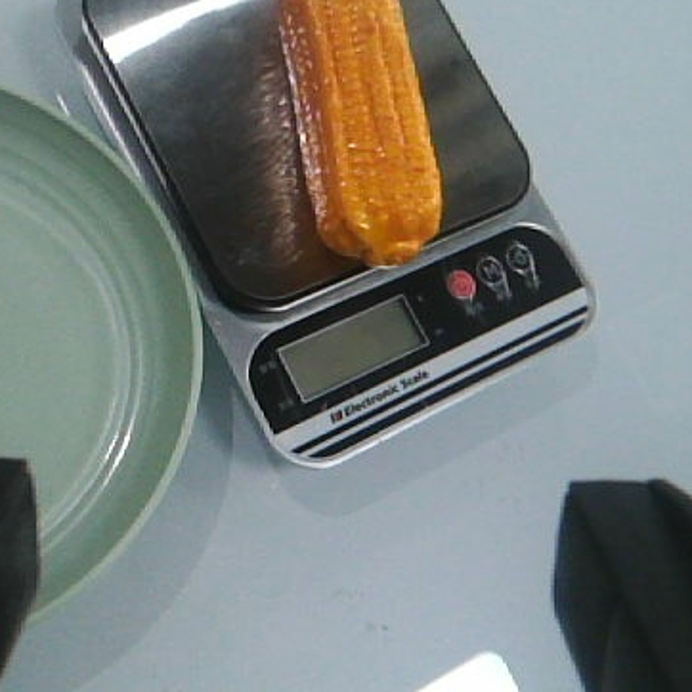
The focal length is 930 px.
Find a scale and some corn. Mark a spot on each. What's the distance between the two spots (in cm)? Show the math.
Scale: at (343, 348), depth ≈ 33.3 cm
Corn: at (360, 113), depth ≈ 30.5 cm
Difference across the image ≈ 7.8 cm
Depth difference = 33.3 − 30.5 = 2.8 cm
Straight-line distance = √(difference across the image² + depth difference²) = √(7.8² + 2.8²) = 8.3 cm
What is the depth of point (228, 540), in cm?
32.4
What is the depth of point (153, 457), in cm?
30.3
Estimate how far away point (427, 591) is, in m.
0.34
